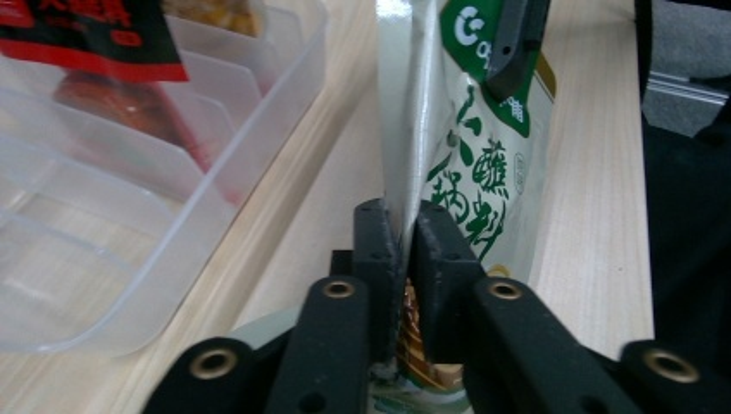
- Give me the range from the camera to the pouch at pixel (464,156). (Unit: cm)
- Approximately 11.5 centimeters.
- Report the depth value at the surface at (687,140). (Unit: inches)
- Its depth is about 11.5 inches.
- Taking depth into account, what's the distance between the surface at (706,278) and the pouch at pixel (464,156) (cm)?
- ~23.0 centimeters
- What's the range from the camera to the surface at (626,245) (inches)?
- Close to 7.8 inches.
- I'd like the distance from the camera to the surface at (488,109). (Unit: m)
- About 0.121 meters from the camera.
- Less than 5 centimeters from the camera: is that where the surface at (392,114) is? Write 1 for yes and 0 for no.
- 0
